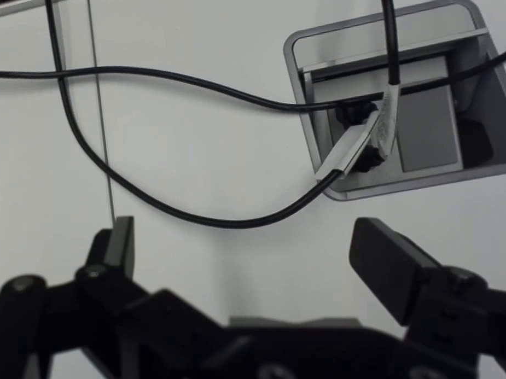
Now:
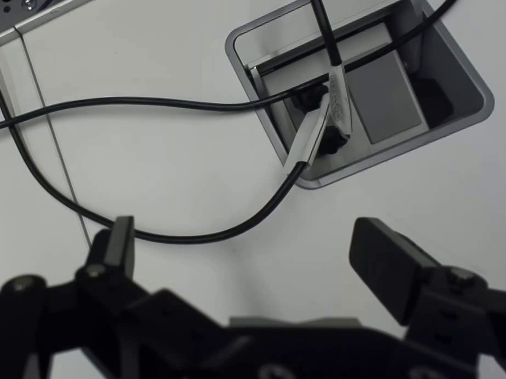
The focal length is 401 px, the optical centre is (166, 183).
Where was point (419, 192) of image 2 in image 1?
[441, 226]
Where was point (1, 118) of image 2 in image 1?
[52, 69]
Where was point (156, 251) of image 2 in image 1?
[175, 227]
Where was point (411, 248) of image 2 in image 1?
on the gripper
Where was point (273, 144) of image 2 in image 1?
[310, 149]
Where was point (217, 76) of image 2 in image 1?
[269, 73]
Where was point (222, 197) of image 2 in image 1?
[249, 190]
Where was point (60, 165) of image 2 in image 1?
[99, 126]
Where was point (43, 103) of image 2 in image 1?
[95, 63]
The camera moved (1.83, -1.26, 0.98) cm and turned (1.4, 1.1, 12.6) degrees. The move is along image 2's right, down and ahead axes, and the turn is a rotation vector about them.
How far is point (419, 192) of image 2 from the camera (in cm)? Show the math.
In image 1: (441, 226)
Lens distortion: small
Corrected for the turn = (441, 226) rotated by (-1.4, -1.1, -12.6) degrees = (434, 176)
Shift in y = 176 - 192 = -16 px
Pixels from centre = 176 - 183 = -7 px
Depth = (focal length * move down - pixels from centre * move ahead) / shift = (401 * (-1.26) - (-7) * 0.98) / (-16) = (-505.26 - (-6.86)) / (-16) = -498.4 / (-16) = 31.1 cm
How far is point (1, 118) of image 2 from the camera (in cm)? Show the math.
In image 1: (52, 69)
Lens distortion: small
Corrected for the turn = (52, 69) rotated by (-1.4, -1.1, -12.6) degrees = (23, 107)
Shift in x = 23 - 1 = 22 px
Pixels from centre = 23 - 166 = -143 px
Depth = (focal length * move right - pixels from centre * move ahead) / shift = (401 * 1.83 - (-143) * 0.98) / 22 = (733.83 - (-140.14)) / 22 = 873.97 / 22 = 39.7 cm
